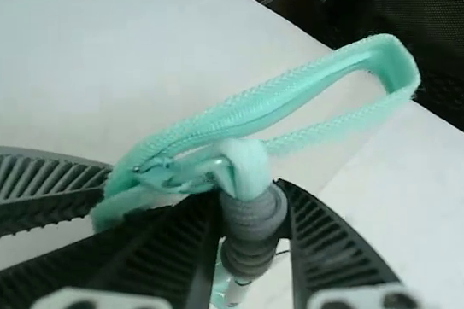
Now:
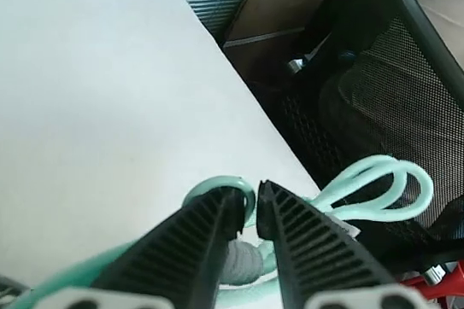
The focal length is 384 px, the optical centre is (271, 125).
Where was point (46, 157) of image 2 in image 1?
[141, 126]
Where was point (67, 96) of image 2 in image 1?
[140, 71]
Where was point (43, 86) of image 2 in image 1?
[117, 69]
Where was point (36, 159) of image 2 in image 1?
[133, 130]
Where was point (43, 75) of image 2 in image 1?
[114, 60]
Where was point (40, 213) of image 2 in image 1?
hidden
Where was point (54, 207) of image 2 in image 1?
hidden
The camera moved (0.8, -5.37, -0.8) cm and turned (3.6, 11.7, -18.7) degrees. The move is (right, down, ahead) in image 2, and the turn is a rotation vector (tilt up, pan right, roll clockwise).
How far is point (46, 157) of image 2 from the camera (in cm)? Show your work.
Same point in image 1: (141, 126)
Lens distortion: small
Corrected for the turn = (141, 126) rotated by (-3.6, -11.7, 18.7) degrees = (51, 92)
Disparity in y = 92 - 157 = -65 px
Pixels from centre = 92 - 125 = -33 px
Depth = (focal length × move down - pixels from centre × move ahead) / disparity = (384 × (-5.37) - (-33) × (-0.8)) / (-65) = (-2062.08 - 26.4) / (-65) = -2088.48 / (-65) = 32.1 cm
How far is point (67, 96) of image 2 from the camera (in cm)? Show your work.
Same point in image 1: (140, 71)
Lens distortion: small
Corrected for the turn = (140, 71) rotated by (-3.6, -11.7, 18.7) degrees = (71, 36)
Disparity in y = 36 - 96 = -60 px
Pixels from centre = 36 - 125 = -89 px
Depth = (focal length × move down - pixels from centre × move ahead) / disparity = (384 × (-5.37) - (-89) × (-0.8)) / (-60) = (-2062.08 - 71.2) / (-60) = -2133.28 / (-60) = 35.6 cm
